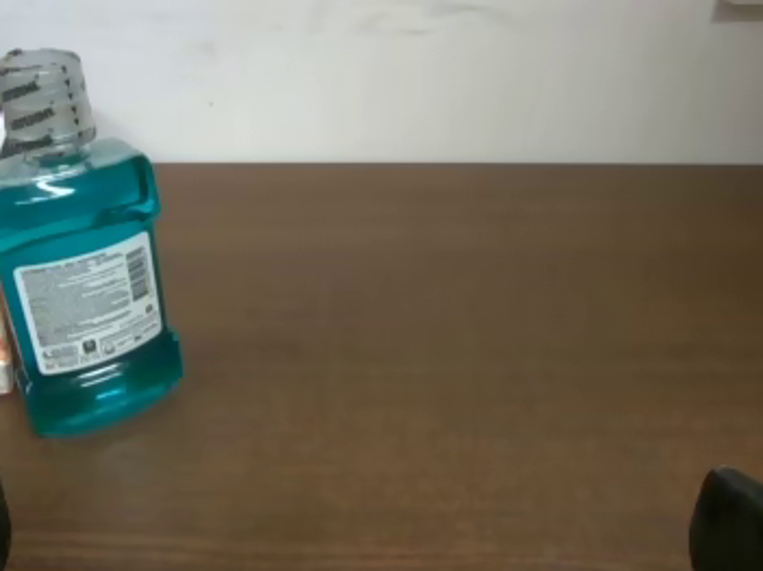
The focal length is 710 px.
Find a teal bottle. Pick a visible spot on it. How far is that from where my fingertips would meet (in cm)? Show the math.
Where the fingertips would meet: at (344, 503), depth: about 9.5 cm
Teal bottle: at (64, 200), depth: about 27.7 cm
Forward = object depth - fingertip depth = 27.7 - 9.5 = 18.2 cm
Right of the fingertips: about -11.1 cm
Down from the fingertips: about -5.2 cm
Straight-line distance = sqrt(forward^2 + right^2 + down^2) = sqrt(18.2^2 + (-11.1)^2 + (-5.2)^2) = 21.9 cm
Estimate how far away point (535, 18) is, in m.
0.576
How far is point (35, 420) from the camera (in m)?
0.325
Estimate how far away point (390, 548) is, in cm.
28.8
